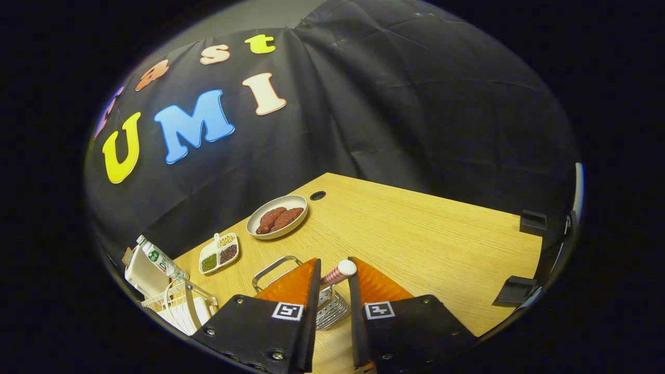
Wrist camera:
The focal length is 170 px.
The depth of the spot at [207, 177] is 0.55 m.
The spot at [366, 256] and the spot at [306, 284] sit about 0.17 m from each other.
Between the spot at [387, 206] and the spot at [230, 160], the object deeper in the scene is the spot at [230, 160].
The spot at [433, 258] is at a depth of 0.19 m.
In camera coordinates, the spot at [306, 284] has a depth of 0.10 m.
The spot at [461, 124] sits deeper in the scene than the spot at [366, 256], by 0.20 m.
